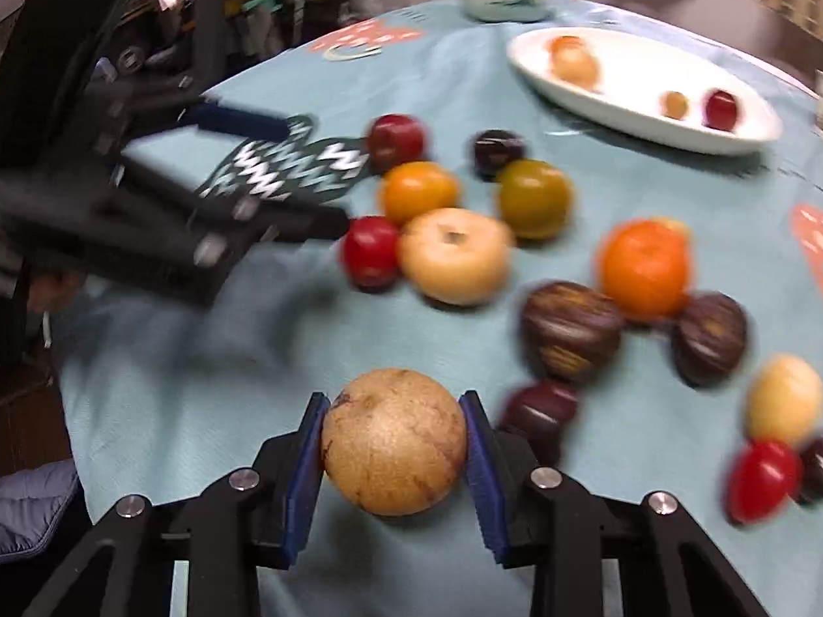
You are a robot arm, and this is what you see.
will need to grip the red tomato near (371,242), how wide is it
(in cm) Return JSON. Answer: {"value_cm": 2.5}
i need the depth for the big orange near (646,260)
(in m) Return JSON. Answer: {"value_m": 0.138}
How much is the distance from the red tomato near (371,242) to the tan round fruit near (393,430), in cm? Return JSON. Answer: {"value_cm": 9.6}
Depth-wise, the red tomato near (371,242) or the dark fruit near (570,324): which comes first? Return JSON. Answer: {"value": "dark fruit"}
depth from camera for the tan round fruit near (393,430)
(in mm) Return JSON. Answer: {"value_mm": 92}
